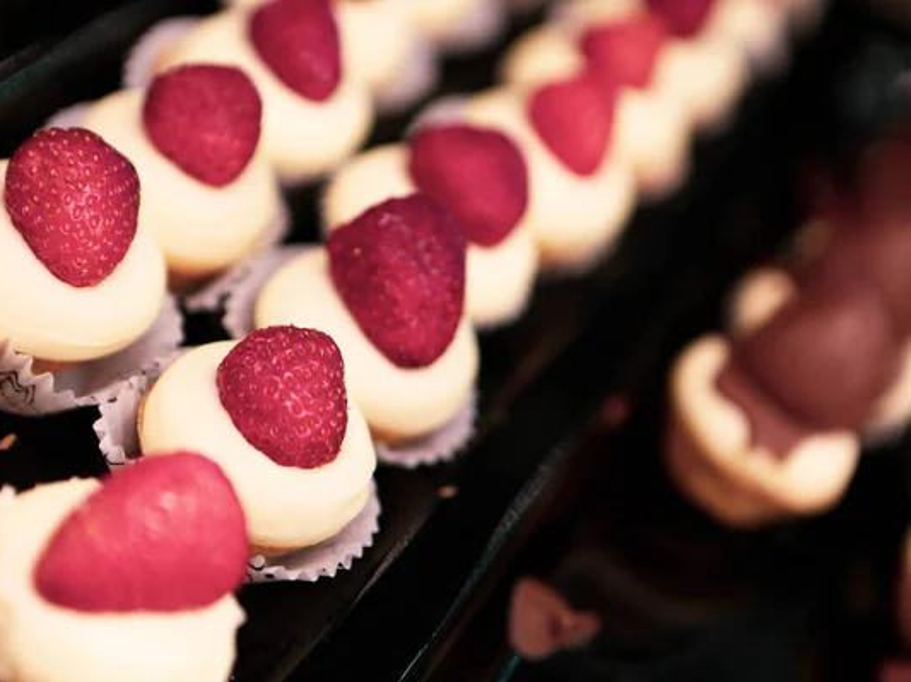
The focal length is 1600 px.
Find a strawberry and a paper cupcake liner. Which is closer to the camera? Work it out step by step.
Strawberry: pixel (149, 540), depth ~ 22.4 cm
Paper cupcake liner: pixel (243, 323), depth ~ 29.6 cm
Depths: 22.4 < 29.6
Closer to the camera: strawberry
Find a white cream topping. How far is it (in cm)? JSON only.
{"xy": [36, 289], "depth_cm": 26.0}
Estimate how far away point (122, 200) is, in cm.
26.0
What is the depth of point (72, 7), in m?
0.304
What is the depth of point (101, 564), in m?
0.224
